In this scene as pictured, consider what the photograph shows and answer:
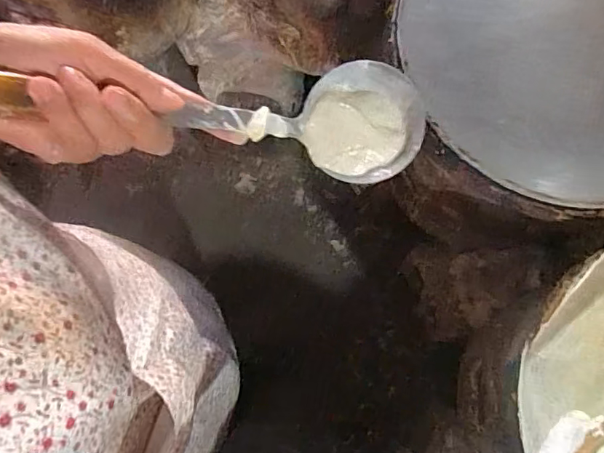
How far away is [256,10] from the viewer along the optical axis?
906 millimetres

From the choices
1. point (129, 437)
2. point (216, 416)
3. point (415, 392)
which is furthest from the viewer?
point (415, 392)

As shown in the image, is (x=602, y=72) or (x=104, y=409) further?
(x=602, y=72)

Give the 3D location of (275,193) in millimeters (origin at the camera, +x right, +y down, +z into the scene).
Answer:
(-70, -93, 1511)

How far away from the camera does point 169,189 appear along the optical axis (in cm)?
155.7

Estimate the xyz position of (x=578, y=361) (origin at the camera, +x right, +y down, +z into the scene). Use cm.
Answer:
(26.4, 12.9, 48.8)

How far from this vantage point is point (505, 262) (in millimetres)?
874

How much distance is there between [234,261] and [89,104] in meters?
1.244

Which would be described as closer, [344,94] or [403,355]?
[344,94]

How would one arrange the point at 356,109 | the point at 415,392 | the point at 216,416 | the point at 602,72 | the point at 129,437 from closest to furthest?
the point at 356,109, the point at 129,437, the point at 602,72, the point at 216,416, the point at 415,392

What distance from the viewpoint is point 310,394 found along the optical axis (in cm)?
139.7

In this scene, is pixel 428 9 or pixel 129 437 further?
pixel 428 9

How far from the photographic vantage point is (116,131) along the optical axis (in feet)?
1.080

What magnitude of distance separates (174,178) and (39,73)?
1.250m

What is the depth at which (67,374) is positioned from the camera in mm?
274

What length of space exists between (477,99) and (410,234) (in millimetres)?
830

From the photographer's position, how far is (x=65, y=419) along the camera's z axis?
0.860 feet

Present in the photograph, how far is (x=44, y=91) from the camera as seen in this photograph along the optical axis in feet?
1.018

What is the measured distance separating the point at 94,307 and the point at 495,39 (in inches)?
19.50

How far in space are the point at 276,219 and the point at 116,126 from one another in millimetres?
1192

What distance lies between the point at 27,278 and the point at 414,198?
654 millimetres

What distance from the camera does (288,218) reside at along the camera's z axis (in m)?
1.507

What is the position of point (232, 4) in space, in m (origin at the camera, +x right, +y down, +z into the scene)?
(-0.134, -0.438, 1.073)
